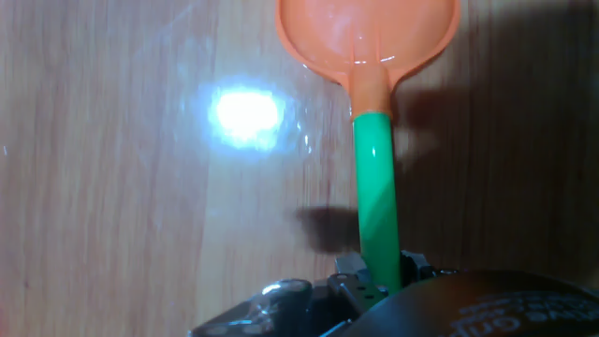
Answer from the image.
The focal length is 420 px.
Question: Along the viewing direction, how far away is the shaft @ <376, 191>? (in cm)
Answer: About 17.9 centimetres.

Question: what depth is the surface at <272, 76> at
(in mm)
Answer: About 268 millimetres.

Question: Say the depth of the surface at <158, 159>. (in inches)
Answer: About 11.0 inches.

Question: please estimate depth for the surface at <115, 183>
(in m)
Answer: About 0.283 metres.

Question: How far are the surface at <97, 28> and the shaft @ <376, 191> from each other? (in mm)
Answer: About 208 millimetres.

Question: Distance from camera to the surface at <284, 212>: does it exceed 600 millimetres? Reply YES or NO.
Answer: NO.

